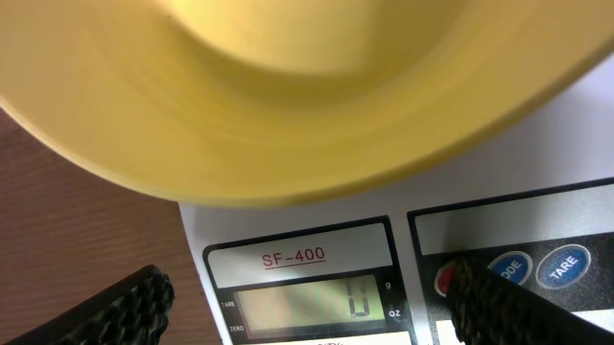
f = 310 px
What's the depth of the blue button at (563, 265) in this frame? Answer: Around 8.9 cm.
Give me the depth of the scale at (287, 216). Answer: 10.4 cm.
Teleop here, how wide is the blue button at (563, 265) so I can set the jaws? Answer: I'd put it at 1.1 cm.
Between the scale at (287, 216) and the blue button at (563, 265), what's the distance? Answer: Just about 8.3 cm.
